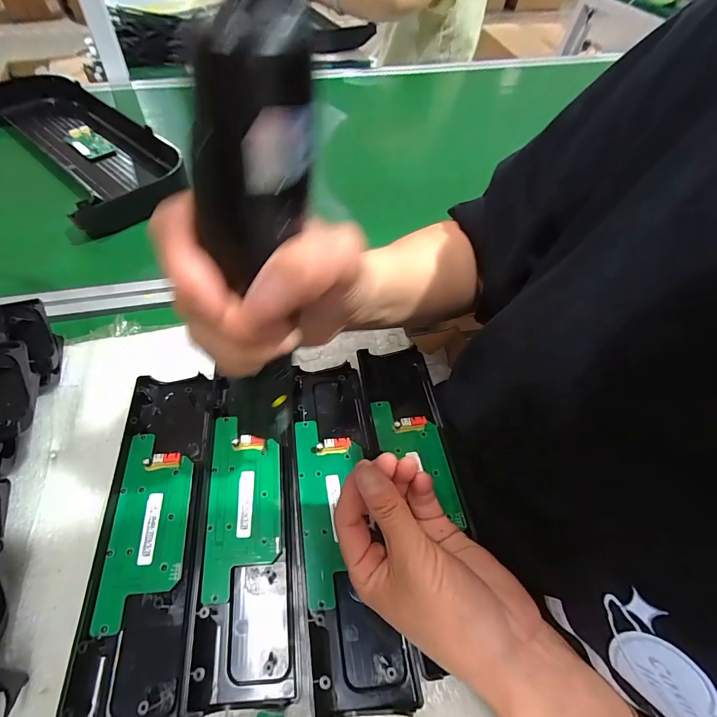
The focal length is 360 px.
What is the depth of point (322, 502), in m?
0.273
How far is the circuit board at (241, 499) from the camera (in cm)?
28.0
